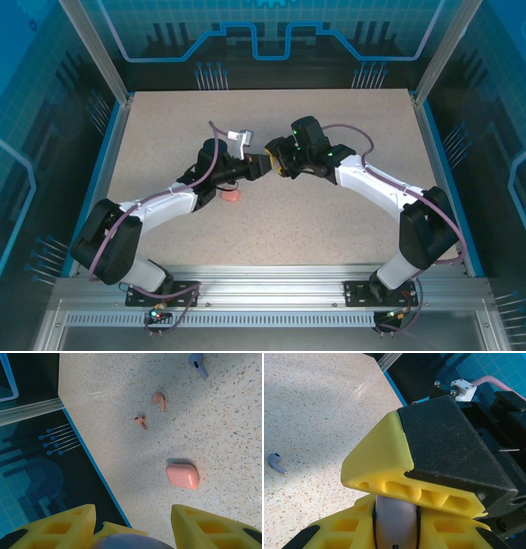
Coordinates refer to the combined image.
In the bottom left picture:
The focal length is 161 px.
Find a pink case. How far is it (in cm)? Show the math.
Location: (182, 476)
Opposite edges: (167, 475), (198, 477)
Size in pixels = sqrt((198 - 167)^2 + (477 - 475)^2) = 31 px
Real size ≈ 5.5 cm
Depth = focal length * real size / size in pixels = 161 * 5.5 / 31 = 28.6 cm
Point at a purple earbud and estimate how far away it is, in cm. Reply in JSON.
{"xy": [198, 363], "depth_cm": 18.4}
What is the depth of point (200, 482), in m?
0.268
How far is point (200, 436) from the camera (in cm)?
23.4
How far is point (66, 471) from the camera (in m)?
0.668
